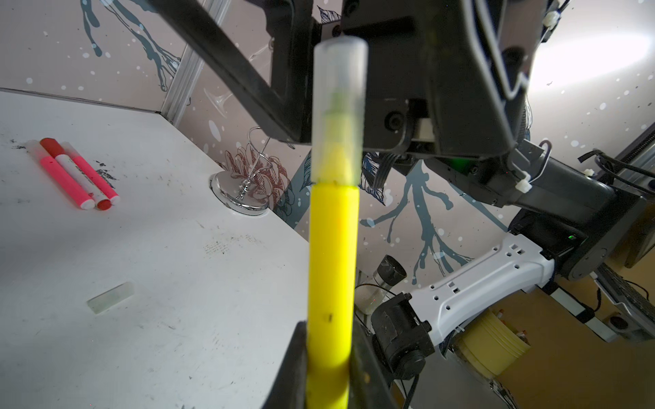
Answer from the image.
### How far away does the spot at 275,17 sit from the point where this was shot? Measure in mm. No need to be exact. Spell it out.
one hundred five millimetres

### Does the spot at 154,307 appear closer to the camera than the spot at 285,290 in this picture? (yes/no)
yes

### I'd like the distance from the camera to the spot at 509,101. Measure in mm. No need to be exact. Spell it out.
sixty-four millimetres

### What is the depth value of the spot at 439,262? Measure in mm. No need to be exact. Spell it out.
six hundred thirty-four millimetres

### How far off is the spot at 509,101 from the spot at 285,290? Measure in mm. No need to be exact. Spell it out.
four hundred forty millimetres

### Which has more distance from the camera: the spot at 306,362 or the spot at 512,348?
the spot at 512,348

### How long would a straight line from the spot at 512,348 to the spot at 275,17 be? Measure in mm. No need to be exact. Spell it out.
seven hundred ninety-one millimetres

